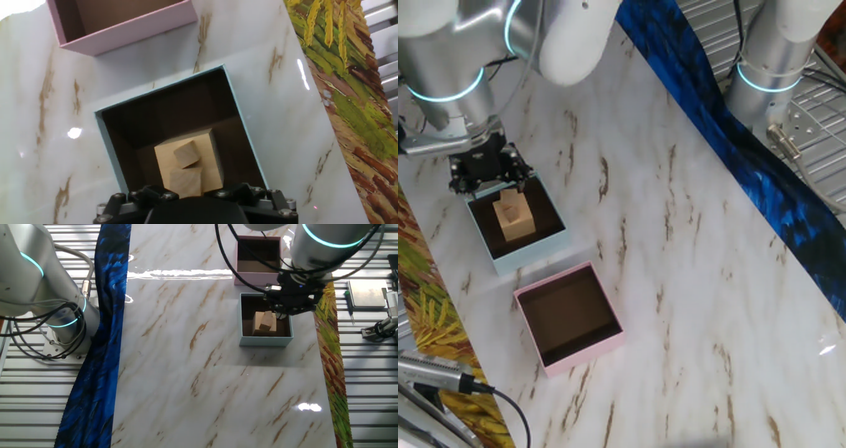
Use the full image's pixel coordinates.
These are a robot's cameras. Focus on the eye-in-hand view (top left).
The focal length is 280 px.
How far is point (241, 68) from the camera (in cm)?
34.2
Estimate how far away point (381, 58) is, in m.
0.328
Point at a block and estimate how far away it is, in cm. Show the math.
Pixel: (186, 165)
Endpoints: (176, 160), (197, 149)
Apparent size = √((197 - 176)² + (160 - 149)²) = 24 px
Actual size ≈ 2.3 cm
Depth = focal length · actual size / apparent size = 280 · 2.3 / 24 = 26.8 cm
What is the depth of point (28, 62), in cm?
37.0
